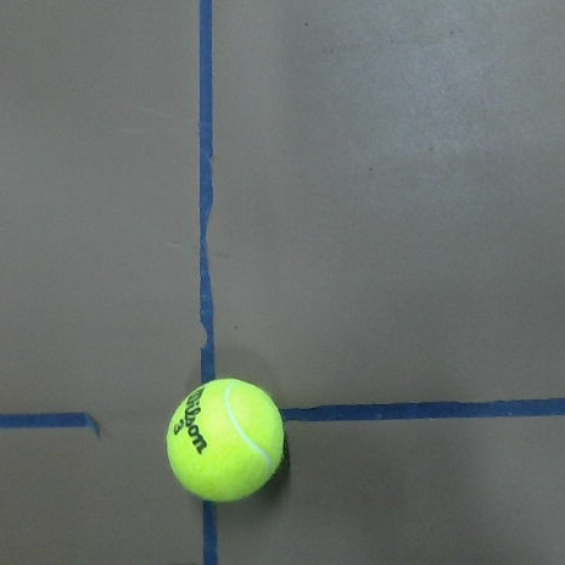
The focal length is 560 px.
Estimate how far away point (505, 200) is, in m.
0.356
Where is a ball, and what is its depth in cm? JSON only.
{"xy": [225, 430], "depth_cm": 31.0}
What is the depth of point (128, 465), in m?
0.385
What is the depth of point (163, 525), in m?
0.375
